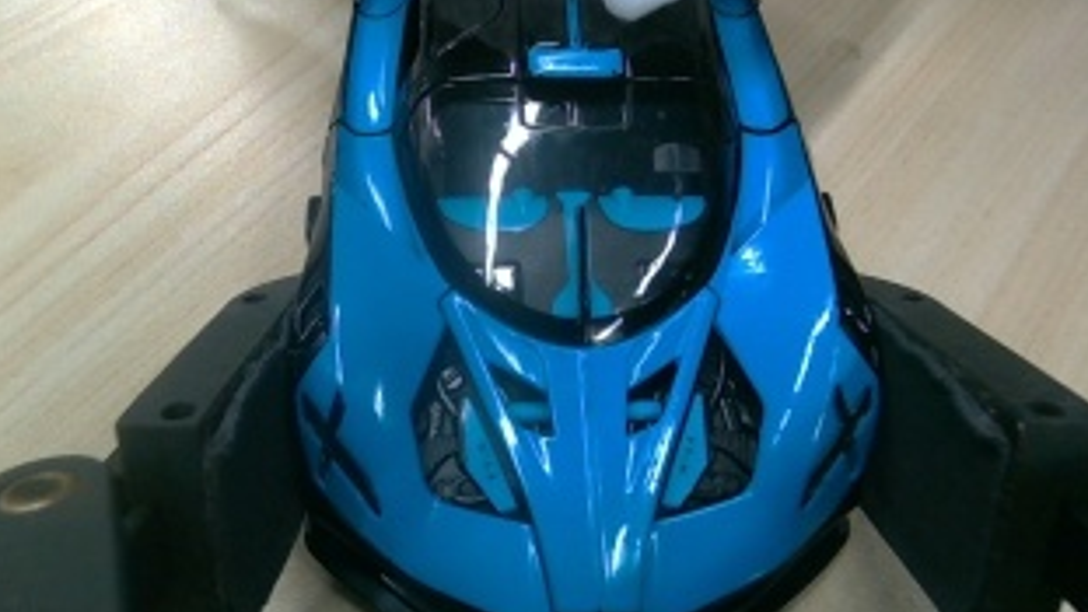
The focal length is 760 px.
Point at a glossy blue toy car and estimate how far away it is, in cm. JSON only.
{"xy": [589, 393], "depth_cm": 8.2}
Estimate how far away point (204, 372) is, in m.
0.07
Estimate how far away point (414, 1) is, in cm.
10.2
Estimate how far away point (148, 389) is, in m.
0.06
